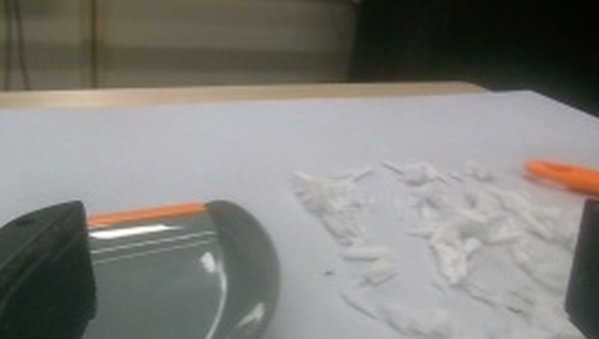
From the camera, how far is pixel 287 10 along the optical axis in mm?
1677

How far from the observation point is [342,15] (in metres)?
1.787

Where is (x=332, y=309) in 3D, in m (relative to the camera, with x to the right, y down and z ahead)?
(0.016, 0.066, 0.244)

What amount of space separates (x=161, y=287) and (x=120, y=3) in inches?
53.63

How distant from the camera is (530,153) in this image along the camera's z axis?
491 mm

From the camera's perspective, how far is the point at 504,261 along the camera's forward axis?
1.020 feet

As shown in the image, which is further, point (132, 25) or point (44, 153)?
point (132, 25)

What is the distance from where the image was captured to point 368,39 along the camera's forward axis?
1635 millimetres

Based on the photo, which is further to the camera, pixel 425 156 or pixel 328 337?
pixel 425 156

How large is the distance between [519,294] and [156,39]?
55.90 inches

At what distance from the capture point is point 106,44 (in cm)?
144.3

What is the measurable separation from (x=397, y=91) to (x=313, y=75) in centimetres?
117.3

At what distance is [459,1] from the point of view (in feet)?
4.934

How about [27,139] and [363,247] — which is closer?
[363,247]

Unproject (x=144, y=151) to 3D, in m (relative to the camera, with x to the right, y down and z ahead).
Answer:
(-0.108, -0.012, 0.356)

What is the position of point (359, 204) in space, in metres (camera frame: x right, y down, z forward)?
(0.039, 0.023, 0.343)

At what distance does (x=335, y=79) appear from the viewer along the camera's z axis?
6.170 ft

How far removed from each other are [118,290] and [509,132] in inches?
17.32

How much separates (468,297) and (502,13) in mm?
1276

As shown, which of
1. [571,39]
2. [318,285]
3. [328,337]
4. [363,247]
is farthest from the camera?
[571,39]

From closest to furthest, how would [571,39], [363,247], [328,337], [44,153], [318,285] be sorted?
[328,337], [318,285], [363,247], [44,153], [571,39]

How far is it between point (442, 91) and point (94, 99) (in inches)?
17.87

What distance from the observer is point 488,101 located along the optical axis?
633mm
